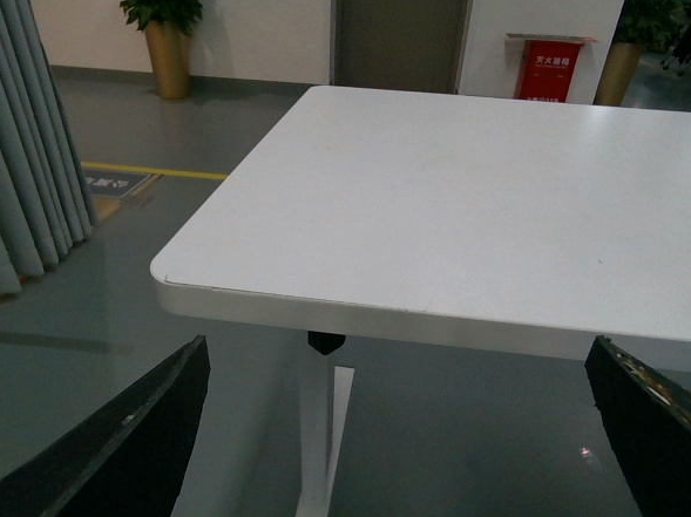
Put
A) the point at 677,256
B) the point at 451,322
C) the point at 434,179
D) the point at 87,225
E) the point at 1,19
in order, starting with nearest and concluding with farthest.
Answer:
the point at 451,322
the point at 677,256
the point at 434,179
the point at 1,19
the point at 87,225

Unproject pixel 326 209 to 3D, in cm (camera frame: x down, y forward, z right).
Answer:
(-4.4, 41.7, -1.7)

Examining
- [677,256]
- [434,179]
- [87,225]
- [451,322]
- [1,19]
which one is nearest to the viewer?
[451,322]

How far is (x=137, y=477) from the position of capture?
7.4 cm

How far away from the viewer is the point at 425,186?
1.548ft

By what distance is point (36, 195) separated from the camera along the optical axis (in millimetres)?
1547

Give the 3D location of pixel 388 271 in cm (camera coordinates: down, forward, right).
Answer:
(0.9, 33.3, 3.1)

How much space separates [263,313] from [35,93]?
1615 mm

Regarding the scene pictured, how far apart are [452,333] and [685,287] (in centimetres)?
18.6

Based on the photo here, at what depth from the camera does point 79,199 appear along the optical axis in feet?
5.872

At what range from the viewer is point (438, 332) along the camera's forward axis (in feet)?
0.986

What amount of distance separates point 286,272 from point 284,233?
5.8 cm

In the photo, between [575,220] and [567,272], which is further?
[575,220]

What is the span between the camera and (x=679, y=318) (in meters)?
0.303

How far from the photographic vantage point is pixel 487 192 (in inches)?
18.45

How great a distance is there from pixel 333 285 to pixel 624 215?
0.309 metres

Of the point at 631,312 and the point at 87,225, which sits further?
the point at 87,225

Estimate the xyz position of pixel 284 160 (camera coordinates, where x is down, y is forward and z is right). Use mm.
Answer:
(-108, 515, -67)

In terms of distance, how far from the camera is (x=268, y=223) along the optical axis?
1.268ft

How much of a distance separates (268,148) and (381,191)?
166 mm

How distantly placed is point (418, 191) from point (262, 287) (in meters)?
0.216

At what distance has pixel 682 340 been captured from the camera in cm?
28.4

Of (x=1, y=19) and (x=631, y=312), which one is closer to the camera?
(x=631, y=312)
